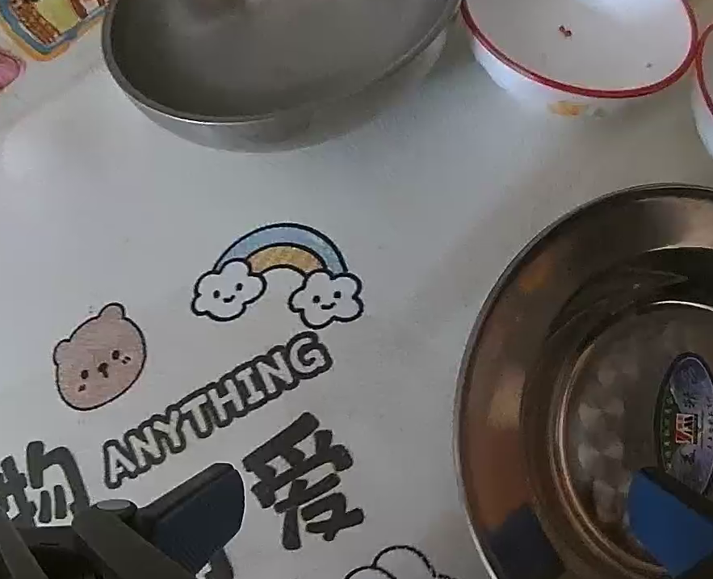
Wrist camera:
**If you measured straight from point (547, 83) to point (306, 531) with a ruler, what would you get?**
165 mm.

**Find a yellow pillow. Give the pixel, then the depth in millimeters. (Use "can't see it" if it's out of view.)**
can't see it

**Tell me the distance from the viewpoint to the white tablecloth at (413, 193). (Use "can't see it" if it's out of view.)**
215 mm.

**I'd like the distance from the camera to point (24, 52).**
229 mm.

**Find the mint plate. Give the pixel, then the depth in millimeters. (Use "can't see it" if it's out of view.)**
can't see it

